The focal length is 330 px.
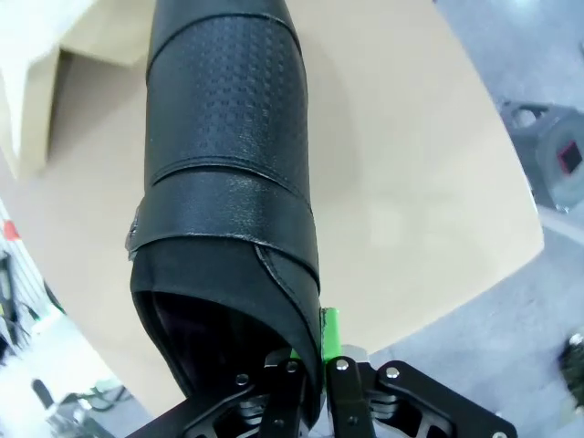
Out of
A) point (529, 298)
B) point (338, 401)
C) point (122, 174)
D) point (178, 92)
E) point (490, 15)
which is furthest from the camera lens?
point (529, 298)

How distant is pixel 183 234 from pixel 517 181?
1.092ft

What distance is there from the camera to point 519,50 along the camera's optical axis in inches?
37.33

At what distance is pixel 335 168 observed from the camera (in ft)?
0.994

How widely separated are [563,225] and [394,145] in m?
0.532

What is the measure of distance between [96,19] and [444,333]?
1.522 metres

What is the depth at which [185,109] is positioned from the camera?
10.3cm

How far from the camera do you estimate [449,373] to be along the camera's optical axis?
4.422 ft

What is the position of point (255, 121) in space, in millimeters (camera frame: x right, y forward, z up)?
(-12, 105, 35)

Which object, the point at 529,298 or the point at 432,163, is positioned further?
the point at 529,298

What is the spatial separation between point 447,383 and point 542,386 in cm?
68.3

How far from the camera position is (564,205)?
701mm

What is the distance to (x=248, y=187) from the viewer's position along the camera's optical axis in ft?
0.321

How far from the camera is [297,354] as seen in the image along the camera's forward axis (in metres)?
0.098

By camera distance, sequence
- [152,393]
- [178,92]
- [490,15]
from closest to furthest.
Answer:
[178,92] < [152,393] < [490,15]

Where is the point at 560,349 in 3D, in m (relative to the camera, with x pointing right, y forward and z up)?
(1.442, 1.256, -0.651)

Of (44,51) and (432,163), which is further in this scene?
(432,163)

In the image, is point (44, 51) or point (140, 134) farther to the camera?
point (140, 134)

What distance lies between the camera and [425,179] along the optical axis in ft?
0.971

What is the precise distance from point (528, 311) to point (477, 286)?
1331 millimetres

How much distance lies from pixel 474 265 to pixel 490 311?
47.85 inches

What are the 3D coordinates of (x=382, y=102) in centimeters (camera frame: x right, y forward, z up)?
(8.4, 28.2, 11.5)

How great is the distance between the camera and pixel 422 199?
30.1 cm
